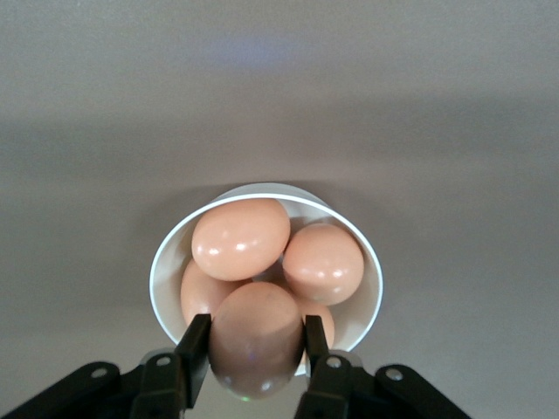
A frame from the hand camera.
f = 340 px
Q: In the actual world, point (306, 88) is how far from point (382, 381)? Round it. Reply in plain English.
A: 5 in or so.
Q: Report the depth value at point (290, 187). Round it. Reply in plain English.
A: Estimated at 7 in.
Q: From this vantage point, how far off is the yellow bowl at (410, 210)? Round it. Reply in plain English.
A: I can't answer that: there isn't a yellow bowl in the photo.
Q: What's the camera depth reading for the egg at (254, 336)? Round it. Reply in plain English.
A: 5 in, roughly.
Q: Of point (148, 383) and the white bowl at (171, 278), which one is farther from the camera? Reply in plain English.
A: The white bowl at (171, 278), it's more distant.
